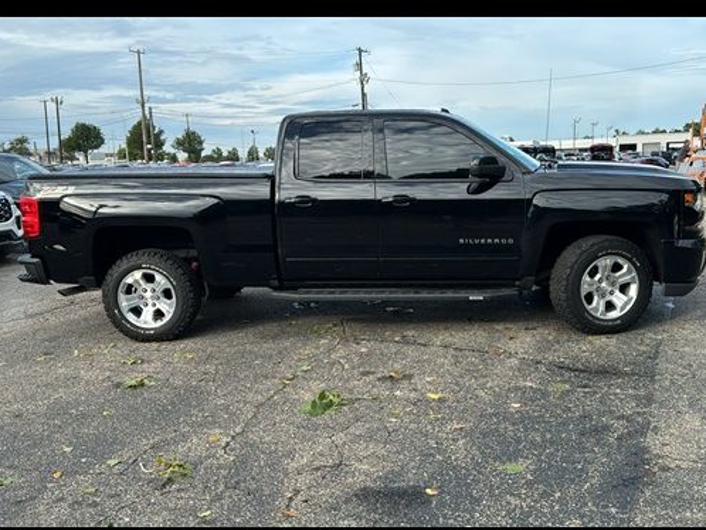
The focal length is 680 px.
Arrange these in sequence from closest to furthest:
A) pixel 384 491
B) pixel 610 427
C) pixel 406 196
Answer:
pixel 384 491
pixel 610 427
pixel 406 196

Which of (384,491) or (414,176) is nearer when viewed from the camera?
(384,491)

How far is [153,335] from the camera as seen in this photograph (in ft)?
19.5

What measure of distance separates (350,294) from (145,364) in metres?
1.74

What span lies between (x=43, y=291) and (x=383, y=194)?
5.07 metres

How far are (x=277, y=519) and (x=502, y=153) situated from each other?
376cm

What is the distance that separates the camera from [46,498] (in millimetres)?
3360

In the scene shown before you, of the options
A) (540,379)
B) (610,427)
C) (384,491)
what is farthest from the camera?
(540,379)

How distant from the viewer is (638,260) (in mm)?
5600

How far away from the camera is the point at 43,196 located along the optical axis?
19.4ft

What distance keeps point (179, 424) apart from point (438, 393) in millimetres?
1677

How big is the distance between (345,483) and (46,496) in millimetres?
1460

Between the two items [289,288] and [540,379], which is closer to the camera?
[540,379]

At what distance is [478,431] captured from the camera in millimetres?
3932

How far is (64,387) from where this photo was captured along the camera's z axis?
16.3 ft

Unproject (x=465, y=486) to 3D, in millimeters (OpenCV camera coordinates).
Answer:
(549, 1080, 3296)

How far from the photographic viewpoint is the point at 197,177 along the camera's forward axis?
5.79 metres

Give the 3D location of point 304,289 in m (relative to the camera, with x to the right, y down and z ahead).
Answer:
(-0.43, 0.22, 5.97)

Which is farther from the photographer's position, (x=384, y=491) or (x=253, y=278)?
(x=253, y=278)

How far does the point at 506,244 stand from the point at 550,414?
190 cm

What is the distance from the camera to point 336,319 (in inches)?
258

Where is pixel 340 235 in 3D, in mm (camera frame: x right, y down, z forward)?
(-101, -246, 5776)

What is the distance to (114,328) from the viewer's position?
662cm
